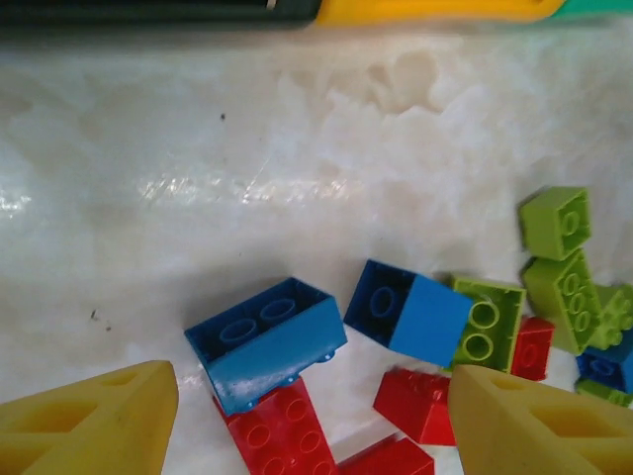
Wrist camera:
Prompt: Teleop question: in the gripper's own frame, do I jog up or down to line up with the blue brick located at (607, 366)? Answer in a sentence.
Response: To aim directly at the blue brick located at (607, 366), the end effector must shift, in its own frame, down.

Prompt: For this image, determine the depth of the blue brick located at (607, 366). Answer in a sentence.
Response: From the lens, the blue brick located at (607, 366) is about 26.8 cm away.

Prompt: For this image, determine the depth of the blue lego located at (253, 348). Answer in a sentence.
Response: From the lens, the blue lego located at (253, 348) is about 12.1 cm away.

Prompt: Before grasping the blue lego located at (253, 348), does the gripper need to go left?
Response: yep

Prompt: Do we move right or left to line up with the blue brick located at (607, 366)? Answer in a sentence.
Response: To line up with the blue brick located at (607, 366), the gripper must shift right.

